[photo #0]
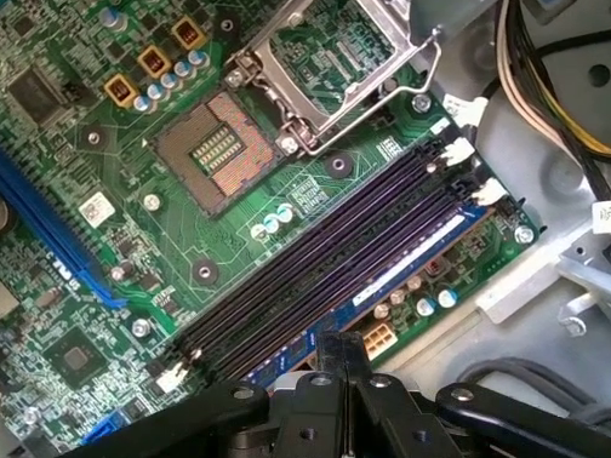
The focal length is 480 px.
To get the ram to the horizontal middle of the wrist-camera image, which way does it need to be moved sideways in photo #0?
left

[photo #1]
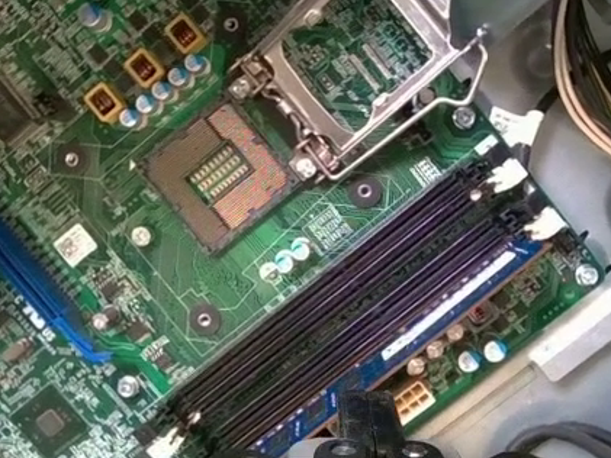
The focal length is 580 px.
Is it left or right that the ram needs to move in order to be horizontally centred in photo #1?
left

